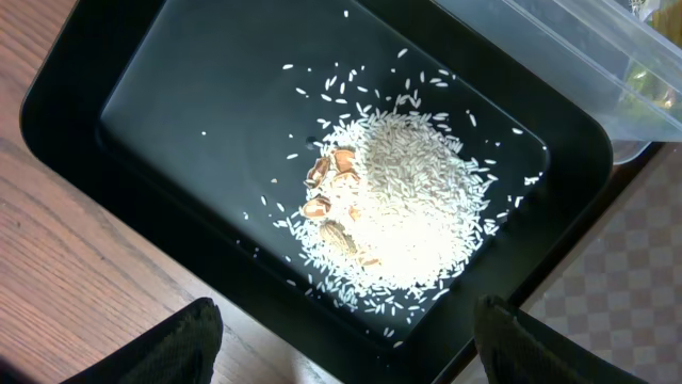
the black tray at x=176, y=179 left/right of gripper	Left
the black tray at x=176, y=179 depth from viewpoint	23 cm
